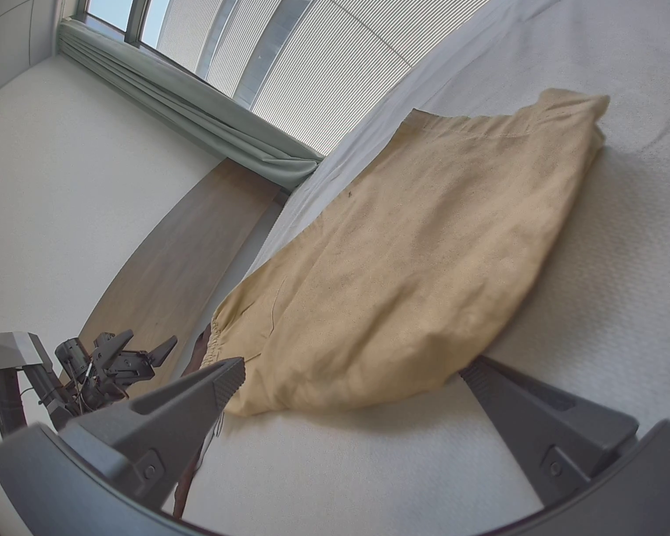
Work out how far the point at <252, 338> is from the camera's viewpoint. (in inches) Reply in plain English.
The camera is separated from the point at <252, 338> by 10.0 inches.
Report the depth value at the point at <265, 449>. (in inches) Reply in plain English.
Along the camera's viewing axis, the point at <265, 449> is 6.1 inches out.
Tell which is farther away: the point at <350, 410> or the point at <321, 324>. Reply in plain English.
When the point at <350, 410> and the point at <321, 324> are compared by camera distance, the farther is the point at <321, 324>.
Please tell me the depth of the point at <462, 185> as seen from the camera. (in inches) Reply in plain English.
Looking through the camera, the point at <462, 185> is about 3.9 inches away.
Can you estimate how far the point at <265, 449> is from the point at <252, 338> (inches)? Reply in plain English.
The direct distance between the point at <252, 338> and the point at <265, 449> works out to 4.9 inches.
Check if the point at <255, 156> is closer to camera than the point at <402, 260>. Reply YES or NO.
NO
